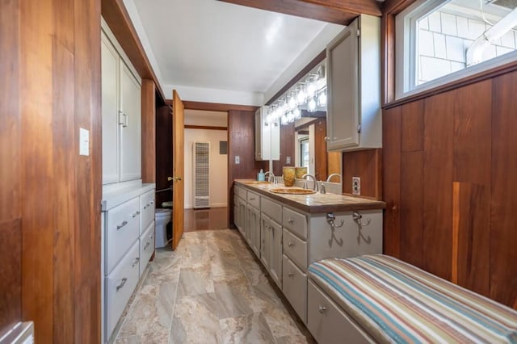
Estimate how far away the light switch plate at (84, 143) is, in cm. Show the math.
Endpoints: (84, 128), (84, 155)
Actual size ≈ 10.9 cm
Apparent size = 155 − 128 = 27 px
Focal length ≈ 220 px
Distance from the camera = focal length × actual size ÷ apparent size = 220 × 10.9 ÷ 27 = 88.8 cm
